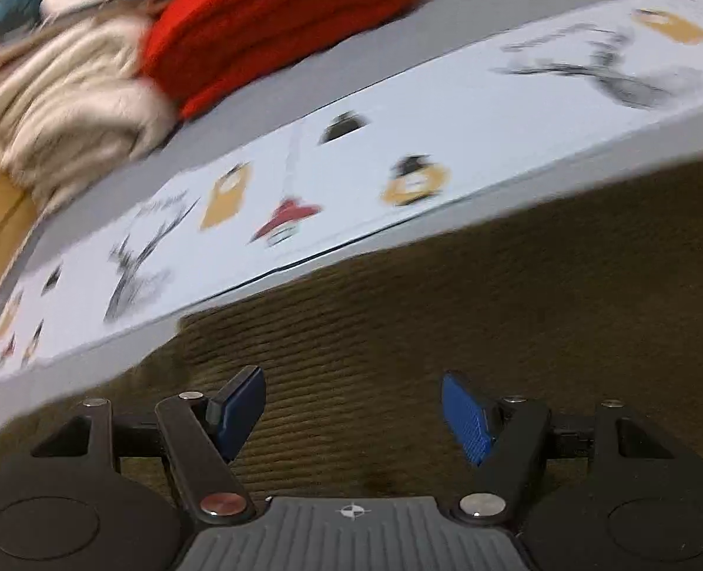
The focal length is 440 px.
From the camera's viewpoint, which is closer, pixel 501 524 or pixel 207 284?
pixel 501 524

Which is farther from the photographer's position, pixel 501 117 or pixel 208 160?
pixel 208 160

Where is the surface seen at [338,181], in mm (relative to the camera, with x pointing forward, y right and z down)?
(452, -13, -109)

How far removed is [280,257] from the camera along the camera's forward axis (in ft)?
1.344

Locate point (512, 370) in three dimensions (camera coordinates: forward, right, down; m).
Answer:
(0.227, 0.088, 0.047)

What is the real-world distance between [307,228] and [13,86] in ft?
3.443

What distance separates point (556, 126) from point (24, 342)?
0.826 metres

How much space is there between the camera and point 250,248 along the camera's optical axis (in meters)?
0.444

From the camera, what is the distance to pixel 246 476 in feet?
0.849

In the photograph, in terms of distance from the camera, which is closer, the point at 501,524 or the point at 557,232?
the point at 501,524

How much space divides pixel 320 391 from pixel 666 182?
10.67 inches

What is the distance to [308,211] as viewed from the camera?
438 mm

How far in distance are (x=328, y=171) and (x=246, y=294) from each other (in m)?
0.169

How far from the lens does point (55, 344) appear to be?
0.531 metres

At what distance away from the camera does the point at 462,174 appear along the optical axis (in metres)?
0.370

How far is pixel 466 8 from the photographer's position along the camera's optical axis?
0.660 metres

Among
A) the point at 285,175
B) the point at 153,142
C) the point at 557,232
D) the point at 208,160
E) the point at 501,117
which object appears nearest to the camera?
the point at 557,232

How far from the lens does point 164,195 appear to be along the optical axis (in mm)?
669

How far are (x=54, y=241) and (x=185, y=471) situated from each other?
103.9 centimetres

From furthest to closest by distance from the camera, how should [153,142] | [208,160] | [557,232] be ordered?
1. [153,142]
2. [208,160]
3. [557,232]

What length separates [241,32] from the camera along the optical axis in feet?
2.512

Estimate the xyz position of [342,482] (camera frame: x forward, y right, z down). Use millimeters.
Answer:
(230, -5, 110)

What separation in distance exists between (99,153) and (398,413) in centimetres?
102.7
